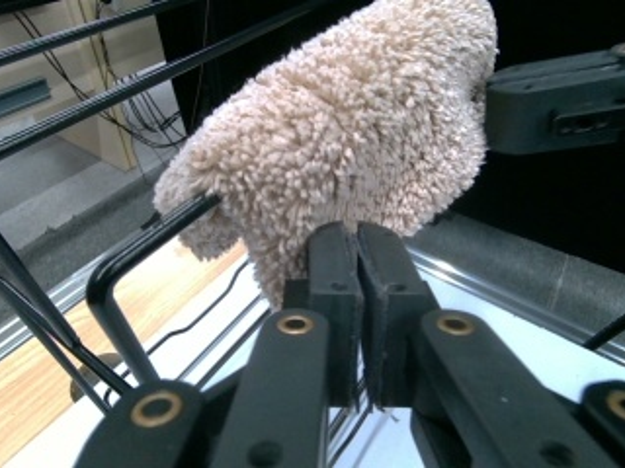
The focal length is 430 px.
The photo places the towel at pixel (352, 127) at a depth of 13.0cm.
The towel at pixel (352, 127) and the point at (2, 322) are 127.8cm apart.
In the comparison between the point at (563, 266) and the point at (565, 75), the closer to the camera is the point at (565, 75).
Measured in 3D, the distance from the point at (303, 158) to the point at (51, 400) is 33.5cm.
